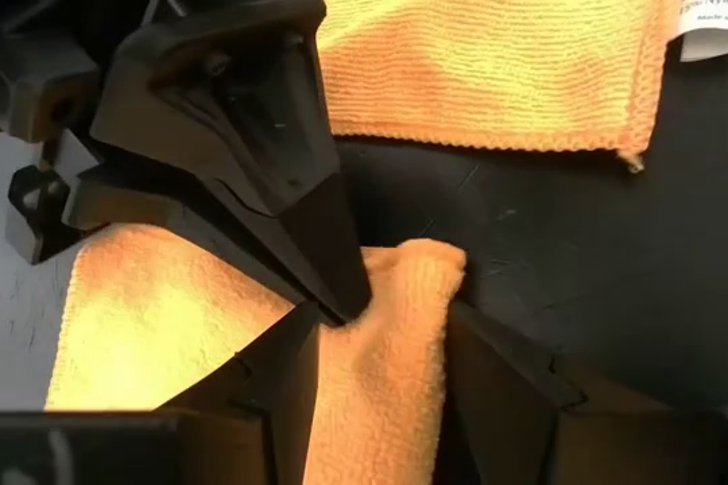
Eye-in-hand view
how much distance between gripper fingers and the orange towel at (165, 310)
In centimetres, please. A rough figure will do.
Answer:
9 cm
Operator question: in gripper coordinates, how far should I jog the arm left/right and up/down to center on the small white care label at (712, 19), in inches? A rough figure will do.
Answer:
Right by 3 in / up by 3 in
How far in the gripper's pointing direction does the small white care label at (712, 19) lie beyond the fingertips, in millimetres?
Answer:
8 mm
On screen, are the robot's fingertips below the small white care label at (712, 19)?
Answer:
Yes
